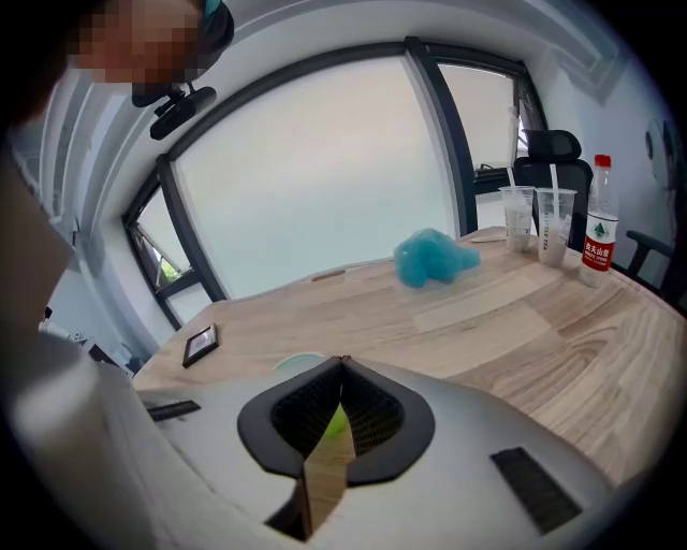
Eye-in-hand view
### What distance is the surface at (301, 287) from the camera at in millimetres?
514

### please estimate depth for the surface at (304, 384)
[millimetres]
73

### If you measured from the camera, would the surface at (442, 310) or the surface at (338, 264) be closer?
surface at (442, 310)

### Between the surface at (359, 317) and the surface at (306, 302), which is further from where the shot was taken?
surface at (306, 302)

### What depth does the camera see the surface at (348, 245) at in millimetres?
873

